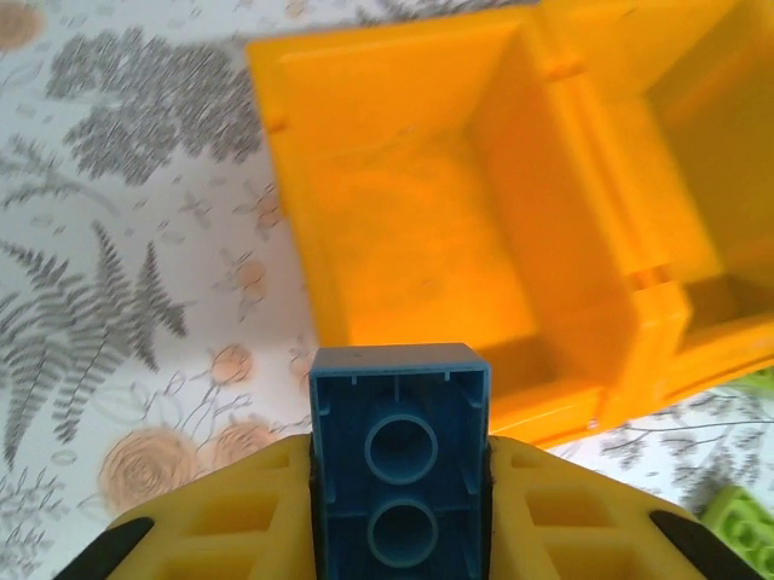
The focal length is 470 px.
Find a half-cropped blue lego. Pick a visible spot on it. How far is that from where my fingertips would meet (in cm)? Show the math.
Where the fingertips would meet: at (400, 462), depth ≈ 9.4 cm
Half-cropped blue lego: at (399, 411), depth ≈ 8.4 cm
Forward = object depth - fingertip depth = 8.4 - 9.4 = -1.0 cm
Right of the fingertips ≈ 0.0 cm
Down from the fingertips ≈ -1.3 cm
Total distance = √(forward² + right² + down²) = √((-1.0)² + 0.0² + (-1.3)²) = 1.6 cm
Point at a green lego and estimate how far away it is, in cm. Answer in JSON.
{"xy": [734, 516], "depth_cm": 22.8}
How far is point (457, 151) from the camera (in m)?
0.257
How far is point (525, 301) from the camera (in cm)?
24.3
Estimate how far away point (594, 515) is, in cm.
7.1
